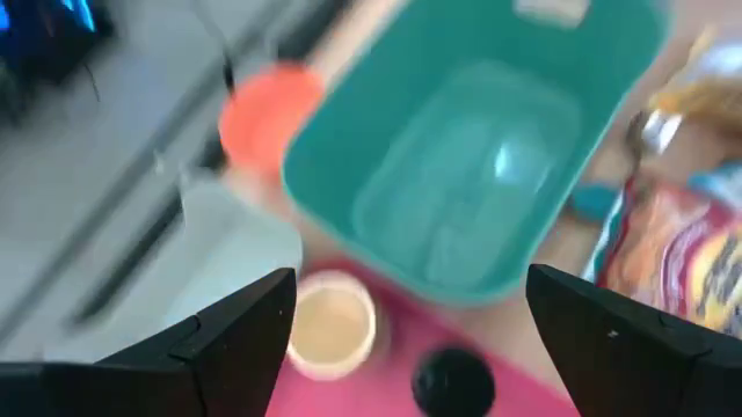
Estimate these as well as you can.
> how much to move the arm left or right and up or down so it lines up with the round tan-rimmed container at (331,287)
left by 37 mm, down by 68 mm
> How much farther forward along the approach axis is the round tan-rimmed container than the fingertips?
106 mm
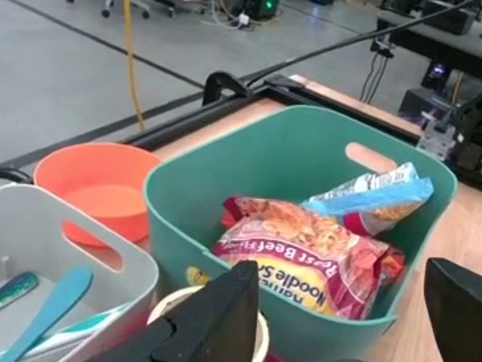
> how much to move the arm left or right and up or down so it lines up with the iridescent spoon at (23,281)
left by 222 mm, down by 116 mm
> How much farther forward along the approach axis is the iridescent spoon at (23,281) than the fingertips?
187 mm
